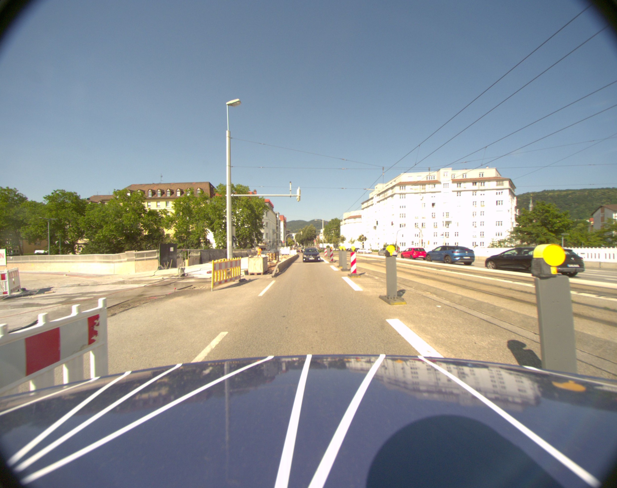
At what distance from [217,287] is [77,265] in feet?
75.6

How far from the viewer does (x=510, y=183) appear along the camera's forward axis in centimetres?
5904

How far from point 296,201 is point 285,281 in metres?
7.43

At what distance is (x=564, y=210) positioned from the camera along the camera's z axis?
4034 cm

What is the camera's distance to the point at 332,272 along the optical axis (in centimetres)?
1321

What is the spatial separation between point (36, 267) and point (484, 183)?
286 feet

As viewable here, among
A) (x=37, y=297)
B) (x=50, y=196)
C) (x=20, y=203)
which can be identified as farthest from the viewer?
(x=20, y=203)

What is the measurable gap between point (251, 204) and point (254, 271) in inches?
1437

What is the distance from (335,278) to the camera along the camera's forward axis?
1098 cm

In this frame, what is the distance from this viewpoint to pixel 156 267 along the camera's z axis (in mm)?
17218

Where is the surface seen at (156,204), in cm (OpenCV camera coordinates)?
(-4822, -1304, 6809)

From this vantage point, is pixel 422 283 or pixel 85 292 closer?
pixel 422 283

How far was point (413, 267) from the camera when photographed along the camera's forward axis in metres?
14.0

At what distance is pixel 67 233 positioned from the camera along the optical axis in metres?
50.4

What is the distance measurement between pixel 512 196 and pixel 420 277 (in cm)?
8144

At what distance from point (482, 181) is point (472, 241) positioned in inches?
650

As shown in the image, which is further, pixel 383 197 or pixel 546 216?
pixel 383 197

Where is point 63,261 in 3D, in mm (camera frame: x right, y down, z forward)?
(-24651, 1494, 21704)

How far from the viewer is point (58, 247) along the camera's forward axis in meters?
52.3

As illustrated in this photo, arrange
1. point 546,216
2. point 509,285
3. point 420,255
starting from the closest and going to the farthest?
point 509,285 → point 420,255 → point 546,216

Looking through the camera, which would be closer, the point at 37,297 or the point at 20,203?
the point at 37,297

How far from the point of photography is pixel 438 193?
202 ft

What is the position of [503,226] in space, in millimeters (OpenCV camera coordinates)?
(52732, -5474, 58912)
